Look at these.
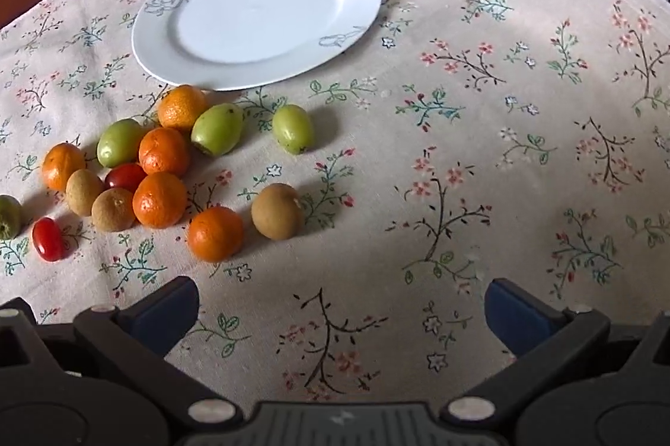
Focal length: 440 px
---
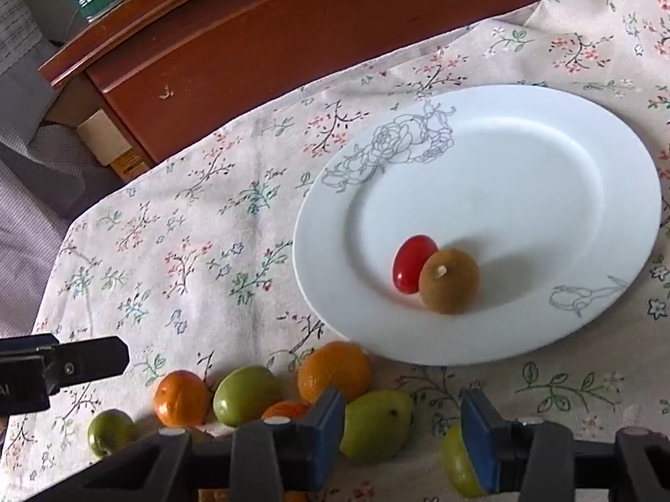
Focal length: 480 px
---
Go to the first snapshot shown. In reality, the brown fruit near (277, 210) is 1.0 inches wide.
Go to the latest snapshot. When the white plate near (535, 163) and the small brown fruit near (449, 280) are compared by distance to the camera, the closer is the small brown fruit.
